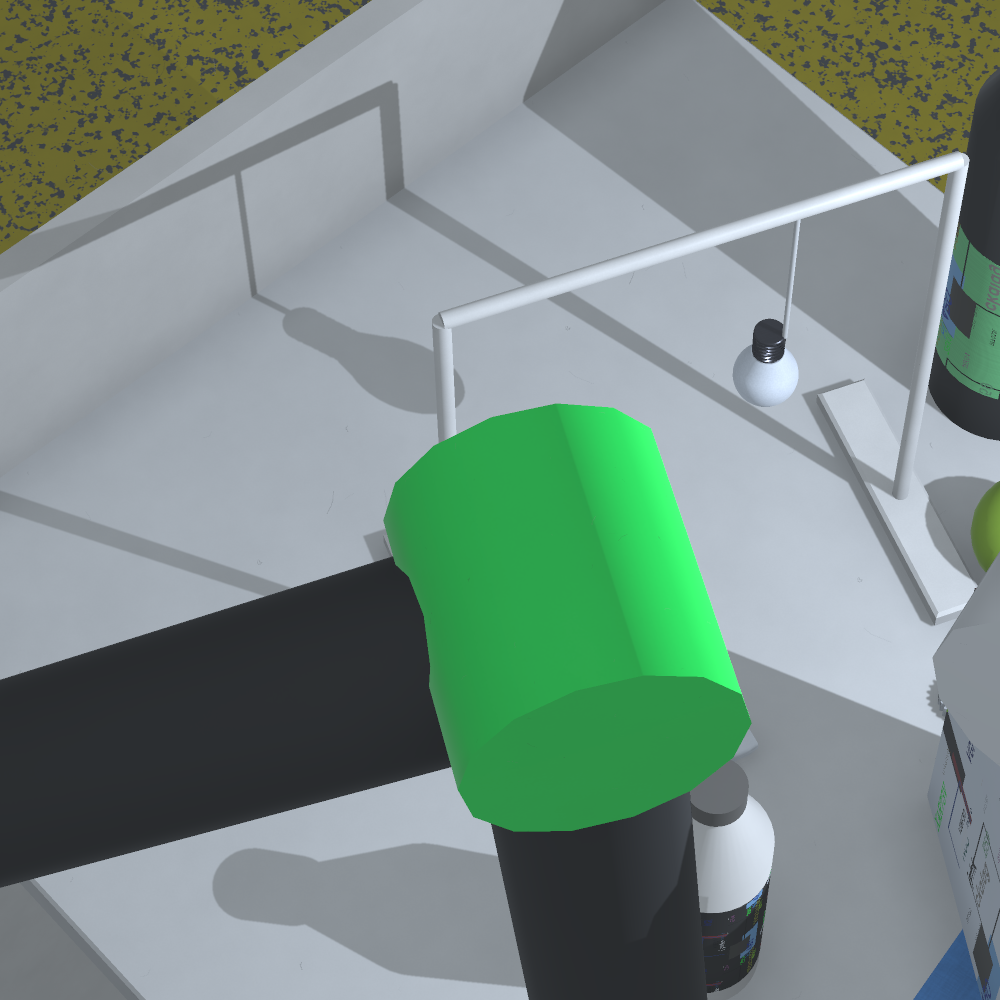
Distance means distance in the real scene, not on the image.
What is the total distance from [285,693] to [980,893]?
74.5 centimetres

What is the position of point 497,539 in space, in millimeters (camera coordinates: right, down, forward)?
(-1, 10, 796)

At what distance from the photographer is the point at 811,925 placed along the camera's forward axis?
156.2 centimetres

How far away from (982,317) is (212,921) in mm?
525

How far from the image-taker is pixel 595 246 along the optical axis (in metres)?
1.803

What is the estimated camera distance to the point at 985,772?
4.770 feet

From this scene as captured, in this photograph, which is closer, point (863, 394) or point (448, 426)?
point (448, 426)

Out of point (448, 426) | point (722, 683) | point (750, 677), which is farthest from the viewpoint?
point (750, 677)

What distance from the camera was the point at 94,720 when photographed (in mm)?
871

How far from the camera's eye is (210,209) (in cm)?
169.5

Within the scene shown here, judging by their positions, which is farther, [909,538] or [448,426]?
[909,538]

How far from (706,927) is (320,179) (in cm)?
53.3

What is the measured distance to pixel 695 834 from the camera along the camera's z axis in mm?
1415

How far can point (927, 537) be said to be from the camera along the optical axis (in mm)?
1675

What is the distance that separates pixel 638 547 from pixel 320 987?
0.798 metres

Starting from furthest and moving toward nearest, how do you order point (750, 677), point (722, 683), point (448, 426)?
point (750, 677)
point (448, 426)
point (722, 683)

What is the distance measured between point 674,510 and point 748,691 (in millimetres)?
828

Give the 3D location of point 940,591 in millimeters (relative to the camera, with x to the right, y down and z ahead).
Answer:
(242, 50, 1656)

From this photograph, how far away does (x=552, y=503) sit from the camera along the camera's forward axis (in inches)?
31.40

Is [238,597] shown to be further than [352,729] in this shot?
Yes

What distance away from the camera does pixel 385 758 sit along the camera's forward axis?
2.735ft

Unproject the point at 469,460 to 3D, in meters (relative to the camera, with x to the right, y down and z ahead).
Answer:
(-0.008, -0.011, 0.810)

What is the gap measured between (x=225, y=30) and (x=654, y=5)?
1132mm
